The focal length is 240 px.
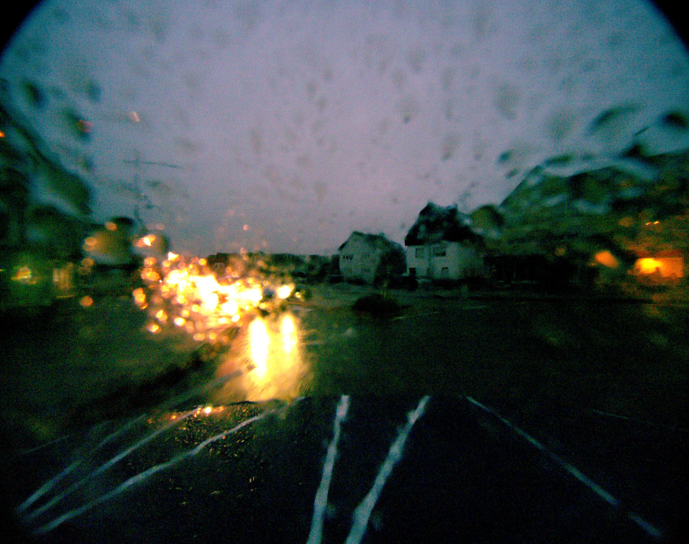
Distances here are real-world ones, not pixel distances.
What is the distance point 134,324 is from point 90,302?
1121 centimetres

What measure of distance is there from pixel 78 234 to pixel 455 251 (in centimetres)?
4154

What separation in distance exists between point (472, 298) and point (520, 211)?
2033cm

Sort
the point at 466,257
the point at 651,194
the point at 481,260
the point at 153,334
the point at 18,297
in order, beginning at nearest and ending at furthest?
the point at 153,334 < the point at 18,297 < the point at 651,194 < the point at 466,257 < the point at 481,260

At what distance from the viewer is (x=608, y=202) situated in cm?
2133

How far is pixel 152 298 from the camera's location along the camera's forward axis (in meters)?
18.4

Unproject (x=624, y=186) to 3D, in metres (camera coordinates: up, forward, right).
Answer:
(8.10, 22.14, 25.45)

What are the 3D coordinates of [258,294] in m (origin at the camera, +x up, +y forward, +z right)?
(-0.87, 10.79, -3.88)

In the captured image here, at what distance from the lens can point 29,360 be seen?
487 centimetres

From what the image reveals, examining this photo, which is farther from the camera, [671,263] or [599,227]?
[599,227]

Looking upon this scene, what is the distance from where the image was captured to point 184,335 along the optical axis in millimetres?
6875

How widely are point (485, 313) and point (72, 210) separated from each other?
99.9ft

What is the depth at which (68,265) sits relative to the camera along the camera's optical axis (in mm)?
20720

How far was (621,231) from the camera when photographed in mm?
20763

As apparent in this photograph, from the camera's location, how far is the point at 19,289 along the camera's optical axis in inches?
500

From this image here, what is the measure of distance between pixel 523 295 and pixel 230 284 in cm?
1851

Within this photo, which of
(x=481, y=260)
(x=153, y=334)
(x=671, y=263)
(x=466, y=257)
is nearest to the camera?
(x=153, y=334)

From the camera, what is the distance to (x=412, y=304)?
1173 cm

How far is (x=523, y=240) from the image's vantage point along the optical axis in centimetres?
2681

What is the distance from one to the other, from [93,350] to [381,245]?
42.8 m

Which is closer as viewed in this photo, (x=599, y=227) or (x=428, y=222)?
(x=599, y=227)

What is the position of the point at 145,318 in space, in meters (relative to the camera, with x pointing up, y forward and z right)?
(-1.77, 9.77, -8.07)

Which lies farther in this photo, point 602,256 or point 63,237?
point 602,256
